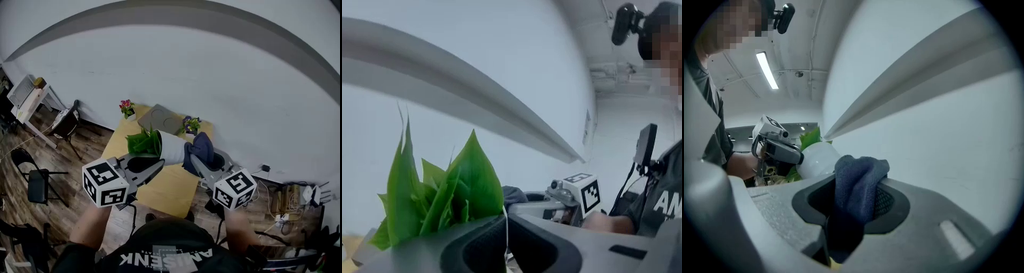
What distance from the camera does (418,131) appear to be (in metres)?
0.380

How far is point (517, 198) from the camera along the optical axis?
0.175 metres

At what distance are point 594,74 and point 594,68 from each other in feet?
0.517

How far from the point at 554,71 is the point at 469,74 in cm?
63.2

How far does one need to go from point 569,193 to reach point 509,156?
0.572 m

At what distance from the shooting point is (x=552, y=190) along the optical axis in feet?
0.742

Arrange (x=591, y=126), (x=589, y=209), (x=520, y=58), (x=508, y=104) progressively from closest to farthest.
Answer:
(x=589, y=209)
(x=520, y=58)
(x=508, y=104)
(x=591, y=126)

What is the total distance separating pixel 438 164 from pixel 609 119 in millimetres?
2919

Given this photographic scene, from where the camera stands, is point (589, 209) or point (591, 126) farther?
point (591, 126)

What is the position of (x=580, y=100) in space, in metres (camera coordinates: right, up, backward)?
(0.835, 0.461, -1.325)

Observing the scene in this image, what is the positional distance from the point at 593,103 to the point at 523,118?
2.035 meters

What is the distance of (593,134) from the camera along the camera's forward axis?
2.176 m

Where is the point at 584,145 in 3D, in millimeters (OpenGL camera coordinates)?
(1181, -105, -1707)

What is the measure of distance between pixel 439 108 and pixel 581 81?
1597 mm

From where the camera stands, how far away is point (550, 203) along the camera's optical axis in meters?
0.178

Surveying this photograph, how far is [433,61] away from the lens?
0.348 meters

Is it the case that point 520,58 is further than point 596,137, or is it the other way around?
point 596,137

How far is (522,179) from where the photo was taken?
0.864 metres

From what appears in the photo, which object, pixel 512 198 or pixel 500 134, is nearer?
pixel 512 198

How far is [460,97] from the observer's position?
500 mm

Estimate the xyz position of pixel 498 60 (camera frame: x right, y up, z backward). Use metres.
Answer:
(-0.053, 0.308, -0.436)

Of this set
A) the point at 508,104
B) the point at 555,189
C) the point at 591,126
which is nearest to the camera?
the point at 555,189

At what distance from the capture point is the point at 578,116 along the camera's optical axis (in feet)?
4.290
